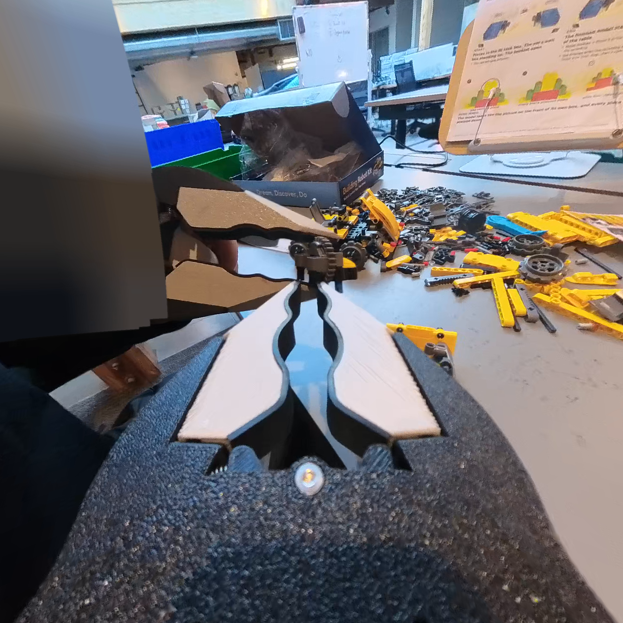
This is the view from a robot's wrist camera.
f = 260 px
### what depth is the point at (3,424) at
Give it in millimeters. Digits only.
161

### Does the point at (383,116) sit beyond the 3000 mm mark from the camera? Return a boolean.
False

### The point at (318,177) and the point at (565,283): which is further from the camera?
point at (318,177)

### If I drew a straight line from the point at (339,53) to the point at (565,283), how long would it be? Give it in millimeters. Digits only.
3638

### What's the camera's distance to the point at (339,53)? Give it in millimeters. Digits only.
2741

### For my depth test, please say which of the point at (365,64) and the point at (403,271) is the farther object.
point at (365,64)

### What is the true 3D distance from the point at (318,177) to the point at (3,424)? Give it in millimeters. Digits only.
558

